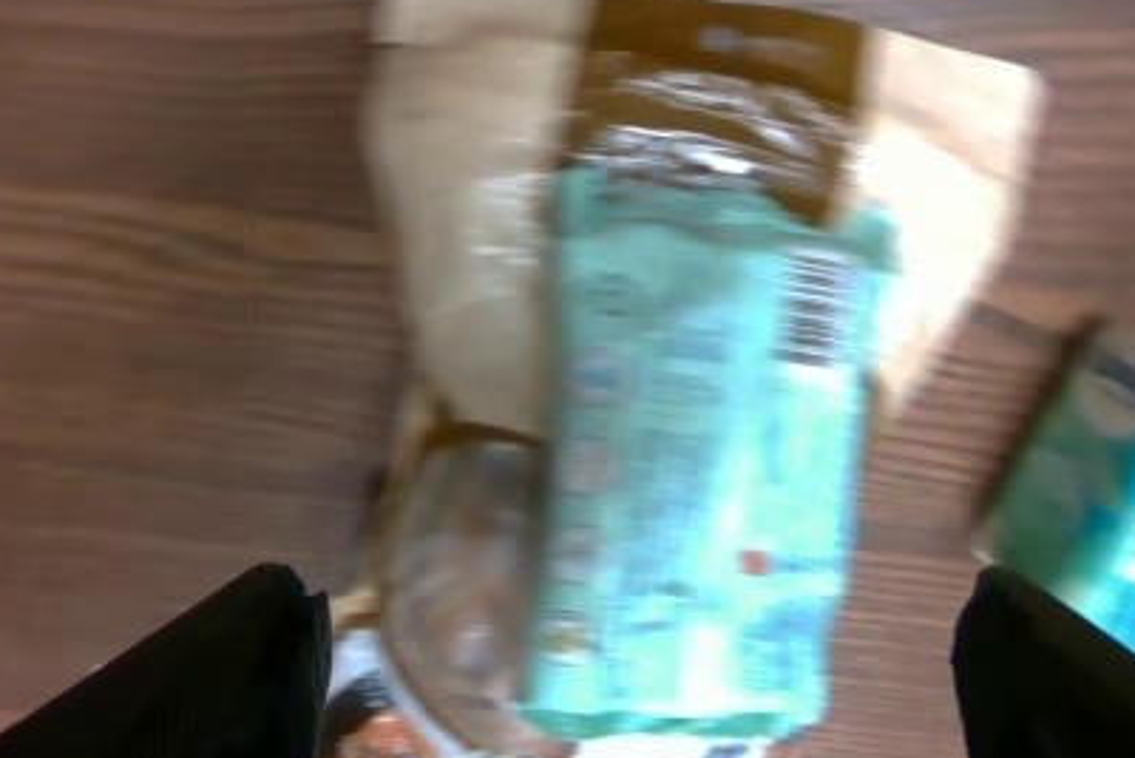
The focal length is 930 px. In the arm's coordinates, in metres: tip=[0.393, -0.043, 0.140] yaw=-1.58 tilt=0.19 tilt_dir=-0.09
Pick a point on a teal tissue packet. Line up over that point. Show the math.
Teal tissue packet: pixel (716, 299)
Where the gripper would land: (600, 326)
Error right in the picture: about 0.025 m
Error up in the picture: about 0.004 m
Picture right, in the arm's axes = (cos(yaw), sin(yaw)) = (cos(-1.58), sin(-1.58)) = (-0.009, -1.000)
Picture up, in the arm's axes = (-sin(yaw), cos(yaw)) = (1.000, -0.009)
Move = error right * picture right + error up * picture up = 0.025 * (-0.009, -1.000) + 0.004 * (1.000, -0.009) = (0.004, -0.025) m
Target = tip + move = (0.393, -0.043) + (0.004, -0.025) = (0.397, -0.068) m
Length of the move = sqrt(0.004^2 + (-0.025)^2) = 0.025 m
Lined up to begin with (within 0.02 m)? 0.025 >= 0.02, so no
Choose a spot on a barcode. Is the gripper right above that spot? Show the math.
Barcode: pixel (818, 273)
Where the gripper would land: (600, 326)
Error right in the picture: about 0.048 m
Error up in the picture: about 0.008 m
Picture right, in the arm's axes = (cos(yaw), sin(yaw)) = (cos(-1.58), sin(-1.58)) = (-0.009, -1.000)
Picture up, in the arm's axes = (-sin(yaw), cos(yaw)) = (1.000, -0.009)
Move = error right * picture right + error up * picture up = 0.048 * (-0.009, -1.000) + 0.008 * (1.000, -0.009) = (0.008, -0.048) m
Target = tip + move = (0.393, -0.043) + (0.008, -0.048) = (0.401, -0.091) m
Length of the move = sqrt(0.008^2 + (-0.048)^2) = 0.049 m
Lined up (within 0.02 m)? 0.049 >= 0.02, so no
